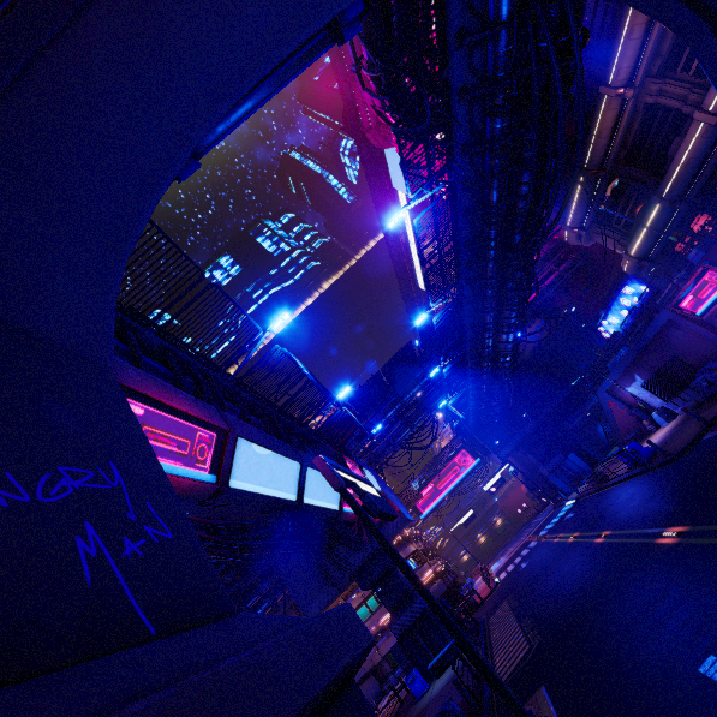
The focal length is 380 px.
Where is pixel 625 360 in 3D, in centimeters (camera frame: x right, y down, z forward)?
(1804, 16, 2652)

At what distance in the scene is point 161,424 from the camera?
8.02 metres

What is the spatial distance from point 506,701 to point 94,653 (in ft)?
24.5

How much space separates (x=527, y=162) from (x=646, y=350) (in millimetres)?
16881

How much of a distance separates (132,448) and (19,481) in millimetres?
1602

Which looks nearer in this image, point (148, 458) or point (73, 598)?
point (73, 598)

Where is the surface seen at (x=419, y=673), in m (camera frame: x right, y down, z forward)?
(3.62, 18.77, 23.05)

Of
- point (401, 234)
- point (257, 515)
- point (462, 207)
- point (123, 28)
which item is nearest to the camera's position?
point (123, 28)

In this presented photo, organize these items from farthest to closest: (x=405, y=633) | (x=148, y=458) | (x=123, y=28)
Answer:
1. (x=405, y=633)
2. (x=123, y=28)
3. (x=148, y=458)

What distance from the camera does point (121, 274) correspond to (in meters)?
6.38

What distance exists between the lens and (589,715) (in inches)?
319

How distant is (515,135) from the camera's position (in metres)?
14.0

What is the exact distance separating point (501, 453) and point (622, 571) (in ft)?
112

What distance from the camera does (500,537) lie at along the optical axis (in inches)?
3020

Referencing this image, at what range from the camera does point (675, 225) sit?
76.3 feet

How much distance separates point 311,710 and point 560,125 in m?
14.8

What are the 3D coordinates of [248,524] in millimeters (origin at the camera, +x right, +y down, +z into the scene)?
(-2924, 4367, 10062)

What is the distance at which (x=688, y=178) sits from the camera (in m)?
20.5

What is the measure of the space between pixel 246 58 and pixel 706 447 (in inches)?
826

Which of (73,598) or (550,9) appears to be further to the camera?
(550,9)

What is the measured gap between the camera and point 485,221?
17.2 m

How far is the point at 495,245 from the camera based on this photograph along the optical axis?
18.3 meters

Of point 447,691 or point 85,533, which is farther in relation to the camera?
point 447,691
